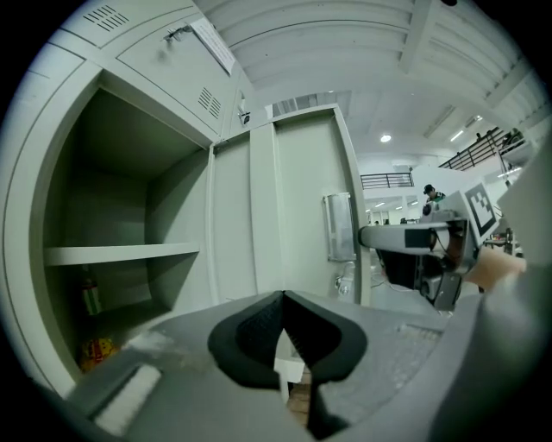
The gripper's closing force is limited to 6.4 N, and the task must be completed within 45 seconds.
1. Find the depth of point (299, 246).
16.7 centimeters
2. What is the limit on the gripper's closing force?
6.4 N.
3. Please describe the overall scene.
A gripper with dark jaws is positioned before a pale metal locker whose door stands open, revealing a shelf with a few items beneath it. To the right, another device bearing a black-and-white marker is visible. The background is a bright, spacious interior with a white ceiling, lights and an upper level with railings.
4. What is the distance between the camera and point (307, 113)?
16.8 centimeters
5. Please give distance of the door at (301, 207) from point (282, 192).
3.4 centimeters
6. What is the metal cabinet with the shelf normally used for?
Storing items.
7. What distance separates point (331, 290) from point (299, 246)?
7.2 centimeters
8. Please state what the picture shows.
The picture shows a wide-angle view of a gripper in front of an open, pale metal locker inside a large indoor space.
